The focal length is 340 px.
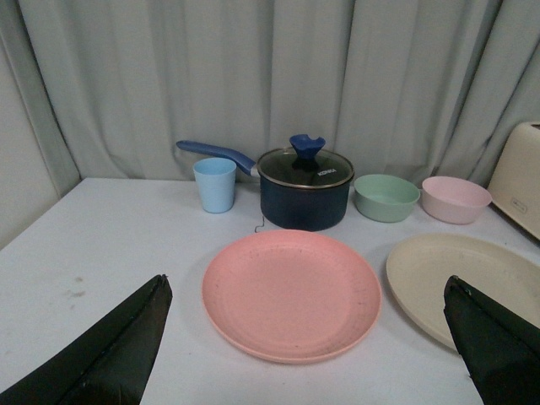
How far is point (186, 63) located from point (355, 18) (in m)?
0.288

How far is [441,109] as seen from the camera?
0.608m

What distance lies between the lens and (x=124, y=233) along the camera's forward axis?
22.28 inches

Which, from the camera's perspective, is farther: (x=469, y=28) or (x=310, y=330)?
(x=469, y=28)

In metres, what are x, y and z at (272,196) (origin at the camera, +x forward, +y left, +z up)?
(0.563, -0.005, 0.019)

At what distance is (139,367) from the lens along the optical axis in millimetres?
83

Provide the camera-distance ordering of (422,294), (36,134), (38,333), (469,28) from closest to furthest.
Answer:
(38,333) → (422,294) → (469,28) → (36,134)

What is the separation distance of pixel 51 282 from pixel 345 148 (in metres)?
0.537

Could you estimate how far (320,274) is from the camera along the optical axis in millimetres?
482

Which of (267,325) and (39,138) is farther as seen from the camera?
(39,138)

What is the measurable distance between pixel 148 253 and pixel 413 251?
406 mm

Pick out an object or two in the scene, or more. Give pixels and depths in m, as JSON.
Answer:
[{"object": "beige plate", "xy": [439, 270], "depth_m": 0.489}]

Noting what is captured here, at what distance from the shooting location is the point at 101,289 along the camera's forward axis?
0.454m

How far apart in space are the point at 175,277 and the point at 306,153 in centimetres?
28.4

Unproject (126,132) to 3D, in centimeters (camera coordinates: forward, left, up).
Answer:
(65.9, 28.3, 14.7)

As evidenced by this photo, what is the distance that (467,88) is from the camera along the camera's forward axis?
605 millimetres

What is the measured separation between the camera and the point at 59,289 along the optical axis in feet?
1.488

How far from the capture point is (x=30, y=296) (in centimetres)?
44.2
